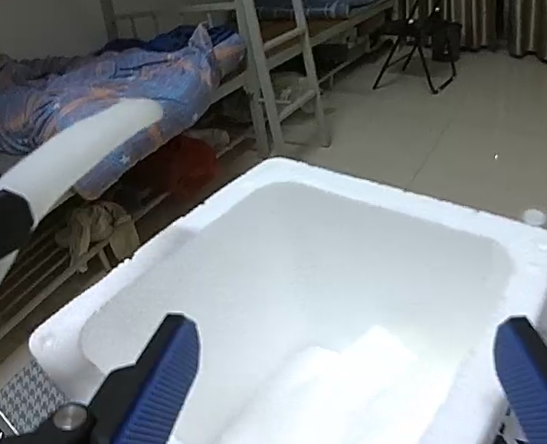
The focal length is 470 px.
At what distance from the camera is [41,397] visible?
347 mm

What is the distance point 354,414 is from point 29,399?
279 mm

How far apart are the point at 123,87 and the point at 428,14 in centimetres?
230.1

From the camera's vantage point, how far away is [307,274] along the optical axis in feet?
0.90

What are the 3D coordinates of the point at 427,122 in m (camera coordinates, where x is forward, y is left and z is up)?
(2.293, -0.789, 0.512)

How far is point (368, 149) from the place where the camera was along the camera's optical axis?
2.15 meters

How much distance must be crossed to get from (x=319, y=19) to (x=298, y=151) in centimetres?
105.7

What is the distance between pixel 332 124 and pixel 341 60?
0.78 metres

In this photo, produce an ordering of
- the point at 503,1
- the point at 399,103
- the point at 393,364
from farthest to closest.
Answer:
the point at 503,1 → the point at 399,103 → the point at 393,364

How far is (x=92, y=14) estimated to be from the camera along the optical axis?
2.22 m

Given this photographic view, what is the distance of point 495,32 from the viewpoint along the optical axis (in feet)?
10.33

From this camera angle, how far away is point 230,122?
235.6cm

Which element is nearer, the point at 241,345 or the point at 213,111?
the point at 241,345

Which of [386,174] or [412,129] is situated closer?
[386,174]

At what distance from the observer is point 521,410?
89 mm

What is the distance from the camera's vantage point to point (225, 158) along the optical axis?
2268mm

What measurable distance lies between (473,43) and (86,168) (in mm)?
3699

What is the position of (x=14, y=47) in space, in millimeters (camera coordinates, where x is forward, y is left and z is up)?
(1912, 1286, 802)

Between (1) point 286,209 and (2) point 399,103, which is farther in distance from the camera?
(2) point 399,103

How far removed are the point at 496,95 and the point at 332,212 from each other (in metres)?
2.69

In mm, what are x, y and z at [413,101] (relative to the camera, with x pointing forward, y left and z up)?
(2543, -791, 692)

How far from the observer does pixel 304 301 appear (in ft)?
0.95

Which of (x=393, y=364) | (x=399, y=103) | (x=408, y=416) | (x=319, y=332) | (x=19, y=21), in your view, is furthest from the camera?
(x=399, y=103)
